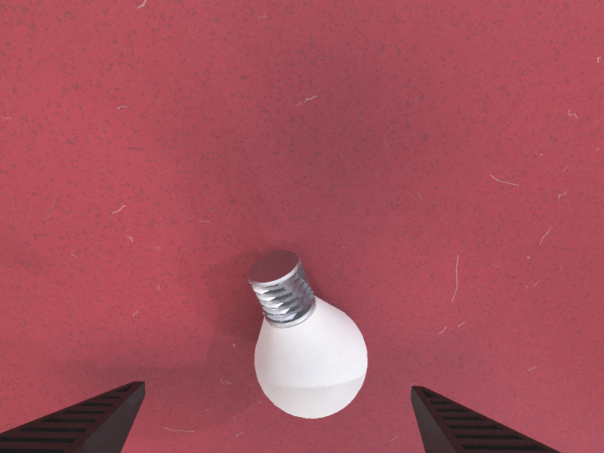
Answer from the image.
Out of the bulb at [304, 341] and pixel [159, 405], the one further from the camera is pixel [159, 405].
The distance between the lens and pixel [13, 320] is 164 millimeters.
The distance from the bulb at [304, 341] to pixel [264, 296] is 18 millimeters.
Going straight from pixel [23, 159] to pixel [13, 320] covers 56 millimeters.
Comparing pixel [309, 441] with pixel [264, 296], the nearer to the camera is pixel [264, 296].
